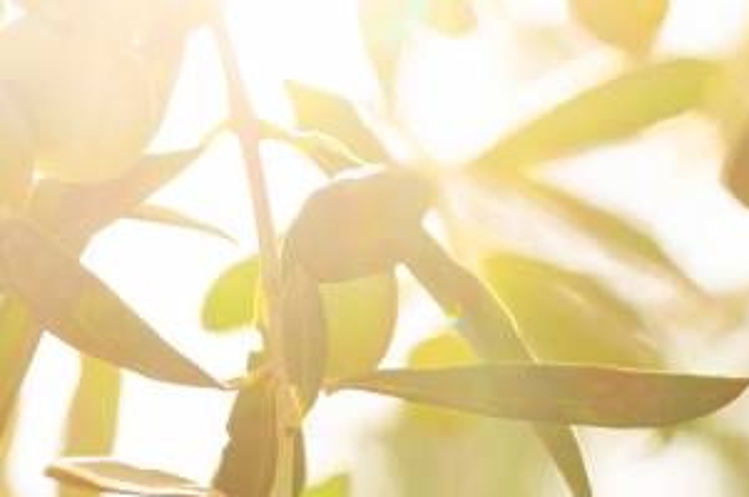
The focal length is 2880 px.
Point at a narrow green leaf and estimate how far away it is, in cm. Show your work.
Location: (558, 393)
Edges: (334, 388), (732, 398)
Size in the image = √((732 - 334)² + (398 - 388)²) = 398 px
Real size ≈ 4.3 cm
Distance from the camera = focal length × real size / size in the image = 2880 × 4.3 / 398 = 31.1 cm
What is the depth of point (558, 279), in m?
0.427
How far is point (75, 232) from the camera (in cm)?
32.8
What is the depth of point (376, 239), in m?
0.300
